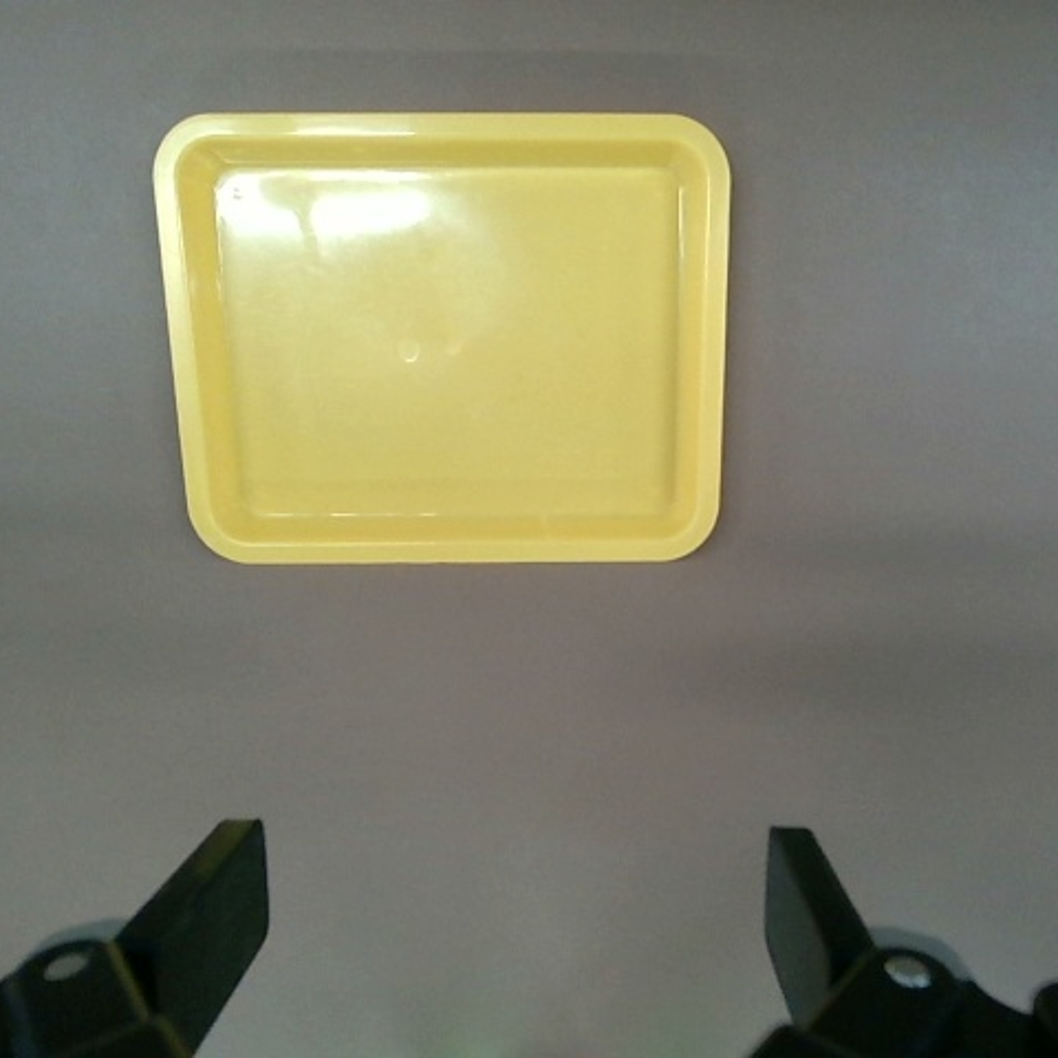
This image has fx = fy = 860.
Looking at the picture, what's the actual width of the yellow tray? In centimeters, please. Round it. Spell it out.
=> thirty-three centimetres
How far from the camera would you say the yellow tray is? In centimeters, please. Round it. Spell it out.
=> fifty-four centimetres
